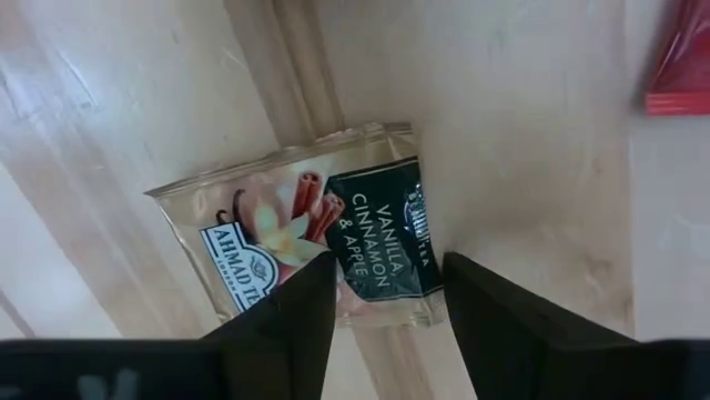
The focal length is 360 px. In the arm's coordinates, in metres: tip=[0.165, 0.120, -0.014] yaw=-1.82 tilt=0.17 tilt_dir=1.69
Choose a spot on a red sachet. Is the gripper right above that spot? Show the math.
Red sachet: pixel (679, 93)
Spot straight below the gripper: (392, 263)
Gap right in the picture: about 0.061 m
Gap up in the picture: about 0.052 m
Picture right, in the arm's axes = (cos(yaw), sin(yaw)) = (cos(-1.82), sin(-1.82)) = (-0.247, -0.969)
Picture up, in the arm's axes = (-sin(yaw), cos(yaw)) = (0.969, -0.247)
Move = gap right * picture right + gap up * picture up = 0.061 * (-0.247, -0.969) + 0.052 * (0.969, -0.247) = (0.035, -0.072) m
Goal = tip + move = (0.165, 0.120) + (0.035, -0.072) = (0.200, 0.048) m
Distance to move = sqrt(0.035^2 + (-0.072)^2) = 0.080 m
Lined up (within 0.02 m)? 0.080 >= 0.02, so no
